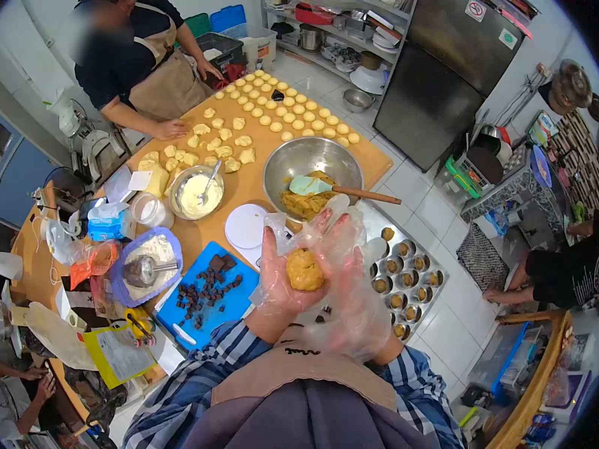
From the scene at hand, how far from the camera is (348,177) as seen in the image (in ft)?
2.12

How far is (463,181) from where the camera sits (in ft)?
4.20

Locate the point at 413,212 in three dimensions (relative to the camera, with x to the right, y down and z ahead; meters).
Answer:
(0.813, -0.086, 1.496)

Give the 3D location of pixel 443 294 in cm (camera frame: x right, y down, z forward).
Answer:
(97.9, 46.5, 128.0)

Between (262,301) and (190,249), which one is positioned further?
(190,249)

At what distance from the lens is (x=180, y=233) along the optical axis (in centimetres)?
62.6

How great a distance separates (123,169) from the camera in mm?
673

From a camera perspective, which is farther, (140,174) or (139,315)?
(140,174)

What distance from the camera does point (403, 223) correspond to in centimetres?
146.9

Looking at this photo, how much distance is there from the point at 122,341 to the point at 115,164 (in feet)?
5.35

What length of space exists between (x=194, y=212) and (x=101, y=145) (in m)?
1.86

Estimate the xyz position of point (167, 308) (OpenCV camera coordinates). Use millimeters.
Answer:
(-368, 237, 539)

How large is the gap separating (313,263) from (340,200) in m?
0.11

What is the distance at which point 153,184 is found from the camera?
0.64 meters

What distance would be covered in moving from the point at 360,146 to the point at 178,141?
644mm

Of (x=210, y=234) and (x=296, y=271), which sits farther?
(x=210, y=234)

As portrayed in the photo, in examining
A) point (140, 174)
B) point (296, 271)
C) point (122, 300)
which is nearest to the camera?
point (296, 271)

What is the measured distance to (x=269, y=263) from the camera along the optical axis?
31.0 centimetres

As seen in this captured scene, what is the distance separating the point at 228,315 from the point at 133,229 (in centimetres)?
42.1

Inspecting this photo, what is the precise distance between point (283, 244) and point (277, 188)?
35.7 cm

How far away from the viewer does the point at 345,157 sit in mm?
636

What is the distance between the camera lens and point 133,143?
1.44 metres

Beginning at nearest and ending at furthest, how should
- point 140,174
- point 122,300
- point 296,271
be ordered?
point 296,271, point 122,300, point 140,174
